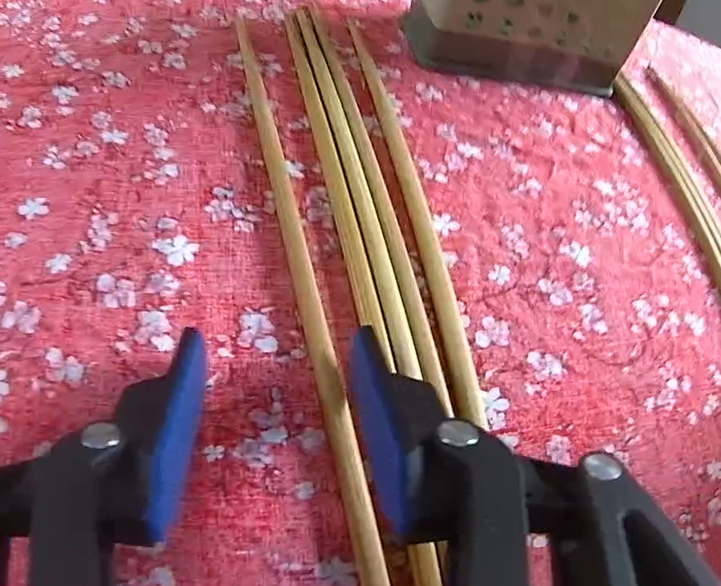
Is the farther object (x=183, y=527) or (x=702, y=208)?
(x=702, y=208)

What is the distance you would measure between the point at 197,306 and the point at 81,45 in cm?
15.7

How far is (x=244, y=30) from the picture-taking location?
0.697 feet

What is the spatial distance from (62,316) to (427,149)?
0.15 metres

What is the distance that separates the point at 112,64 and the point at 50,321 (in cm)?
13.0

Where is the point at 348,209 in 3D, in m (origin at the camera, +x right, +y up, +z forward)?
(-0.004, 0.028, 0.163)

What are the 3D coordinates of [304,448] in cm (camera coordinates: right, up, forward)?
(-1.4, -4.2, 12.7)

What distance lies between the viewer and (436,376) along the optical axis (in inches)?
5.50

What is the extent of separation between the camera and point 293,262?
0.15 meters

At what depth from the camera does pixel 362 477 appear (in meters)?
0.12

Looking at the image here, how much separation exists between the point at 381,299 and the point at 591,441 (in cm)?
8.5

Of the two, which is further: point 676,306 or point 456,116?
point 456,116

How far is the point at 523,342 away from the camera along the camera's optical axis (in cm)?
15.8

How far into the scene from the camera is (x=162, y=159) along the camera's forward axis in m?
0.16

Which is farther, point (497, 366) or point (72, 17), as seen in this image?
point (72, 17)

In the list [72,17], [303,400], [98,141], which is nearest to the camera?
[303,400]

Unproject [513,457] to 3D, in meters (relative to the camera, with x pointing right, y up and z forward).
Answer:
(0.026, -0.028, 0.077)

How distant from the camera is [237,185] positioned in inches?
6.49

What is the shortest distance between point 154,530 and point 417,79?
215mm

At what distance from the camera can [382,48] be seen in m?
0.23

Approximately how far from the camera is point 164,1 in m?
0.22

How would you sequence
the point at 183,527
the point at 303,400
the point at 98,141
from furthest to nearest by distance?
the point at 98,141, the point at 303,400, the point at 183,527

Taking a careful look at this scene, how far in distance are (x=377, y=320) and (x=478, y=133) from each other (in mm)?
110
